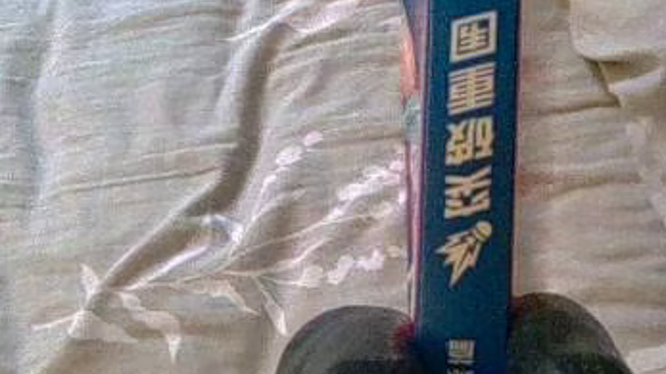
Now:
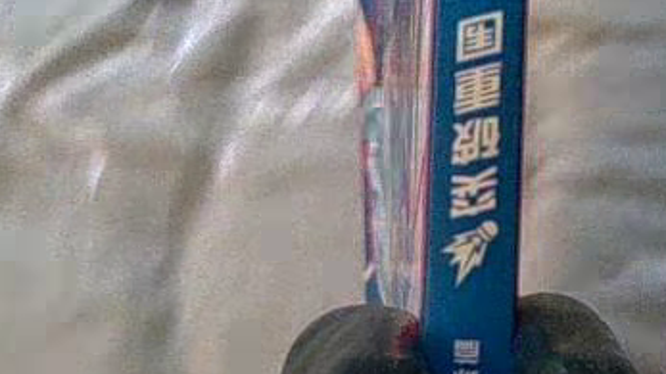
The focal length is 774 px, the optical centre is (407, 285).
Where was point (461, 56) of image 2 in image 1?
moved
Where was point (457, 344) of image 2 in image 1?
moved
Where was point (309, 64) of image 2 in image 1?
[342, 233]
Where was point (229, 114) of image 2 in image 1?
[281, 279]
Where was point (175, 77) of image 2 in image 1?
[234, 256]
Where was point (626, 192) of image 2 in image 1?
[613, 296]
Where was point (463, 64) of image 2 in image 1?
moved
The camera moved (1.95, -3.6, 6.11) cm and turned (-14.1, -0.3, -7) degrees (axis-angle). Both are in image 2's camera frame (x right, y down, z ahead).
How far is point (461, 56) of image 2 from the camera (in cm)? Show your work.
In image 1: it moved, so can't triangulate
Estimated depth: about 8.0 cm
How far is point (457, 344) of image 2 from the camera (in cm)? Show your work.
In image 1: it moved, so can't triangulate
Estimated depth: about 8.1 cm
